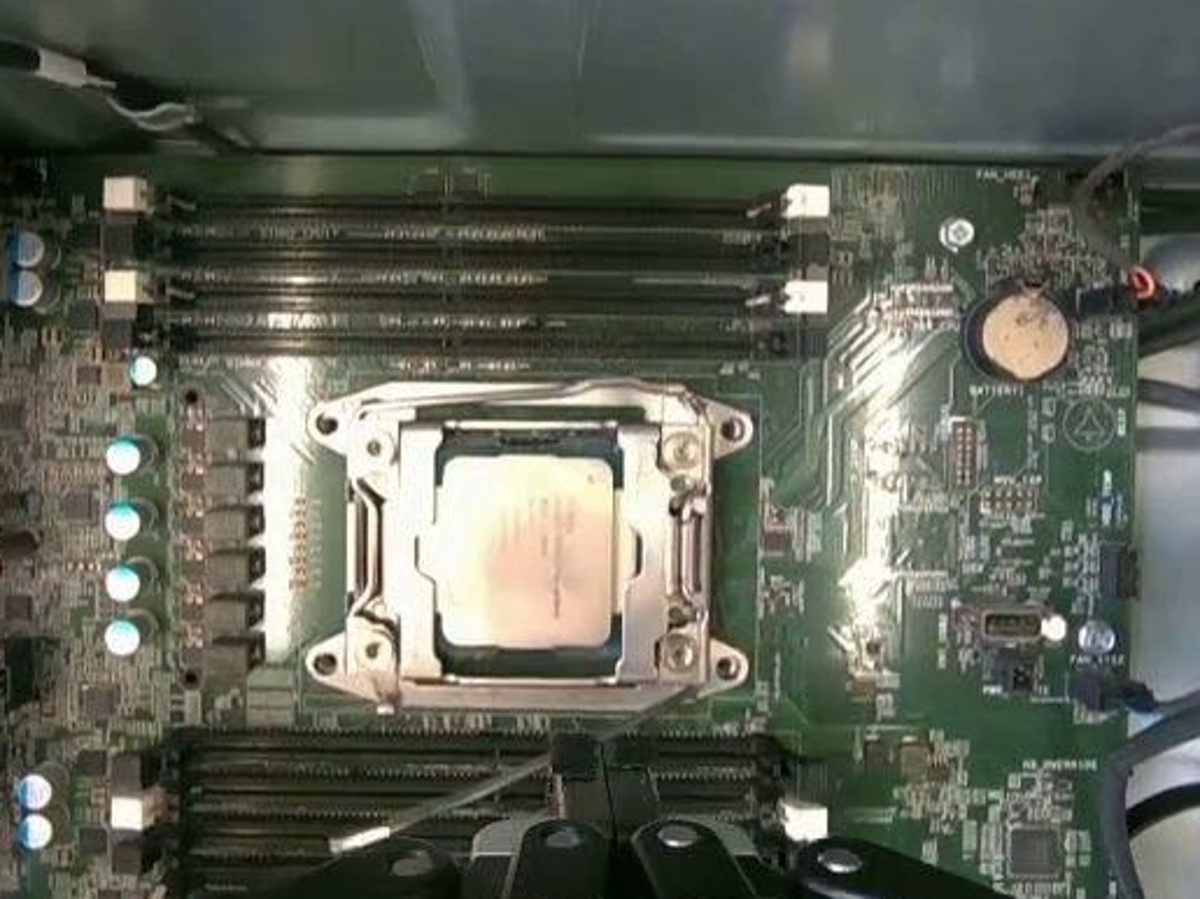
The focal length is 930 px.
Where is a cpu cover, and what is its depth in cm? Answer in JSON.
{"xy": [676, 553], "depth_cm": 21.0}
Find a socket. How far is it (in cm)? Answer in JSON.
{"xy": [530, 553], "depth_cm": 20.7}
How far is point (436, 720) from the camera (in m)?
0.216
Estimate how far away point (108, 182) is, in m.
0.196
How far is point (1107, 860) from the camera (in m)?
0.213
